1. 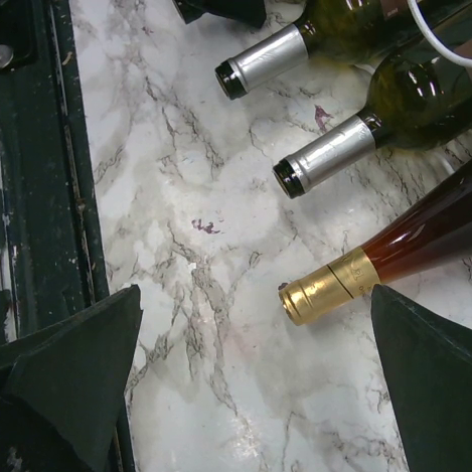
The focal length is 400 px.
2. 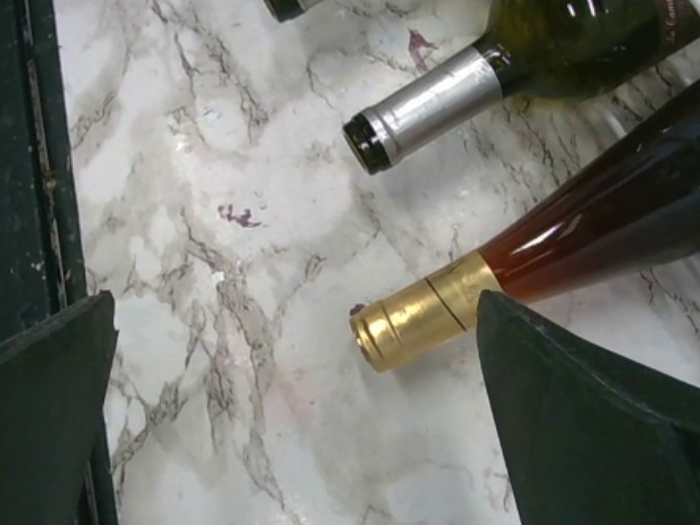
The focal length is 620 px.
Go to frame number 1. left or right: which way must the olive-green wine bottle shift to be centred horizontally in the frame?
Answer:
left
